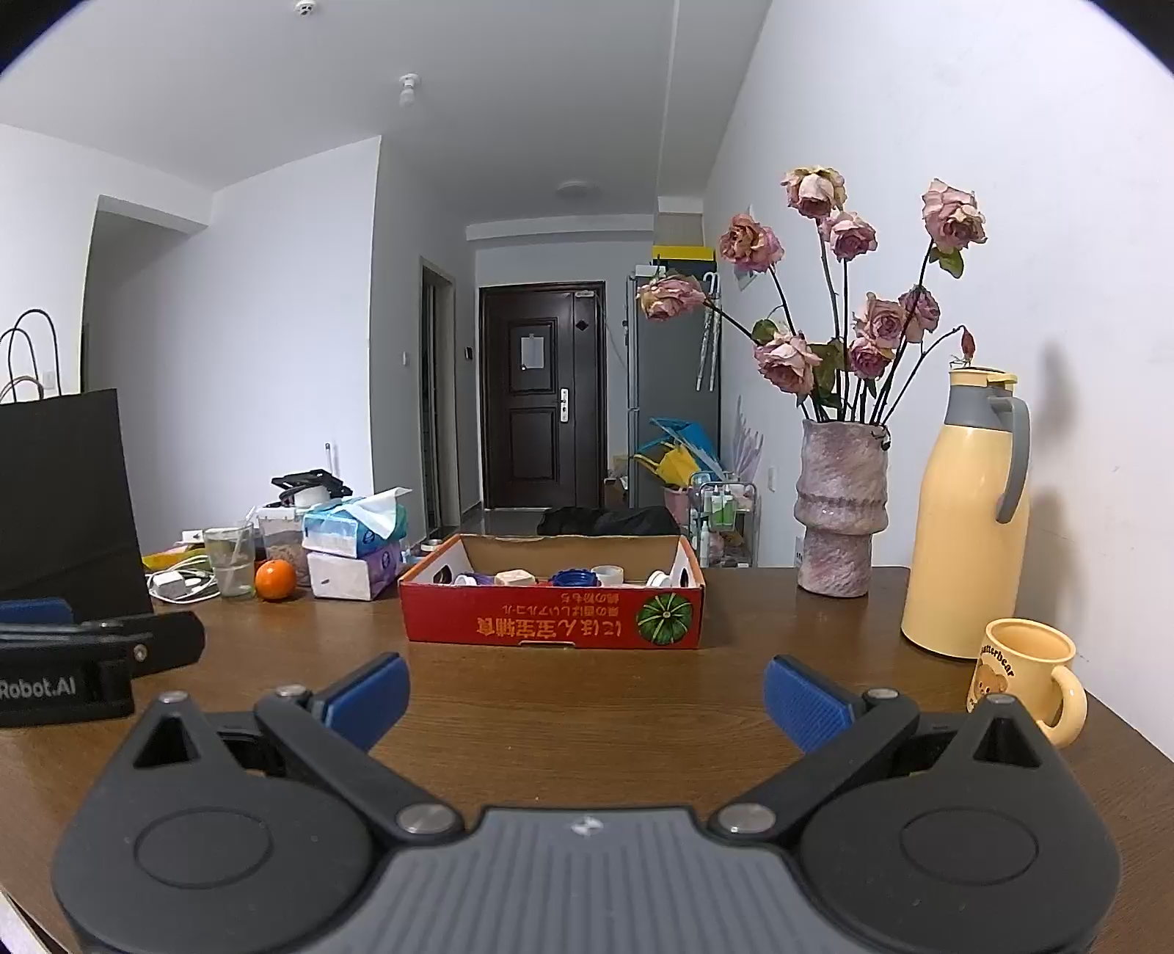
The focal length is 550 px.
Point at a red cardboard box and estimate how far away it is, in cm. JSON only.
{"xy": [588, 617], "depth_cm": 57.2}
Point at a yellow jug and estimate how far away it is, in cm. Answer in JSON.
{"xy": [972, 511], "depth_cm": 47.0}
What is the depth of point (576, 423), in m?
5.051
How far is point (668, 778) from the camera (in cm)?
36.5
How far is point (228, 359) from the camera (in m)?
2.799
